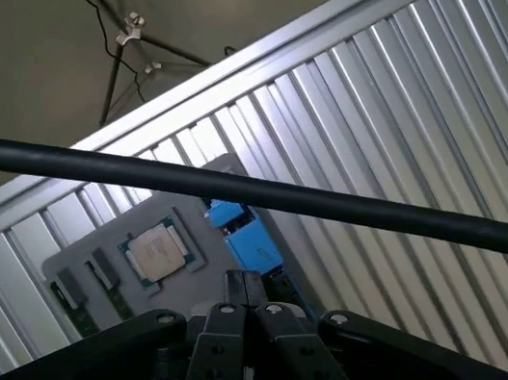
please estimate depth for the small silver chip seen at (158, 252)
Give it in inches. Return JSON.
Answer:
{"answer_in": 12.9}
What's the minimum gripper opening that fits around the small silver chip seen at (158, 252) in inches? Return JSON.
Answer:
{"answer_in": 1.9}
